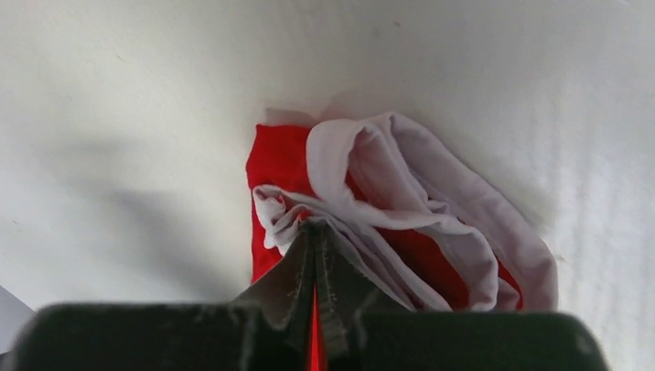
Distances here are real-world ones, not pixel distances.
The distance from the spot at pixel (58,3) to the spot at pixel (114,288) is 26 centimeters.
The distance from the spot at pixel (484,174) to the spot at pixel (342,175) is 4 centimeters.
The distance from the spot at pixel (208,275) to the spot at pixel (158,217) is 5 centimeters.
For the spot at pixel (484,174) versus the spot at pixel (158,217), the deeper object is the spot at pixel (158,217).
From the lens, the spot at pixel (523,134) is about 10 centimeters away.
